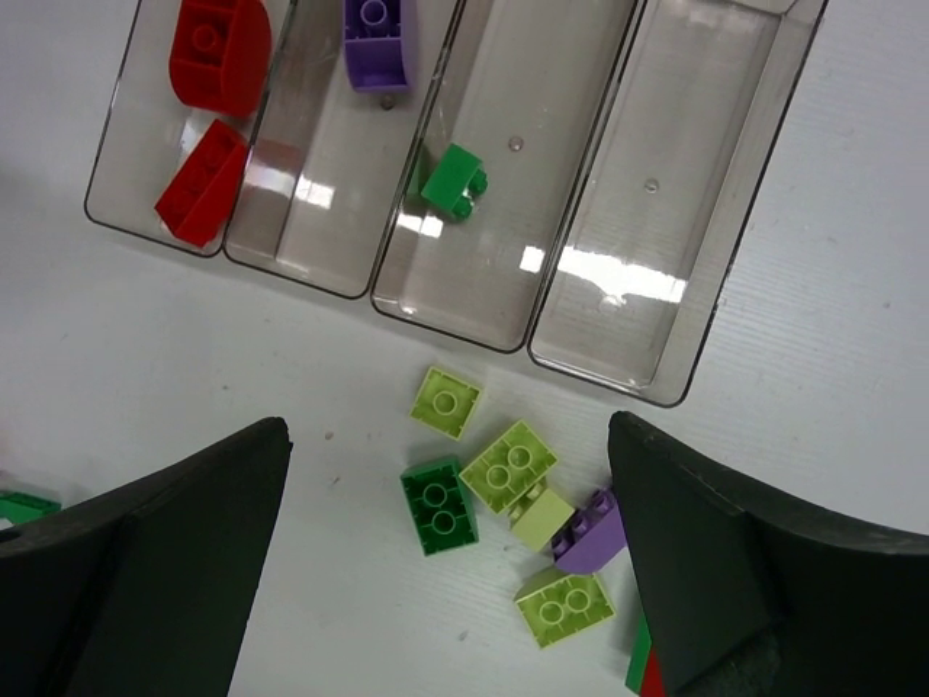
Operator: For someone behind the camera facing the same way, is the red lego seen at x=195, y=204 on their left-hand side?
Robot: yes
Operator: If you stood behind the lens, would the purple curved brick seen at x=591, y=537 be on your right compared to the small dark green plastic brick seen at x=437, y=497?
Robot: yes
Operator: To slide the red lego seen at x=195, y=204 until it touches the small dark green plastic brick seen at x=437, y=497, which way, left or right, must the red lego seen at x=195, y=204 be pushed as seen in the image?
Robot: right
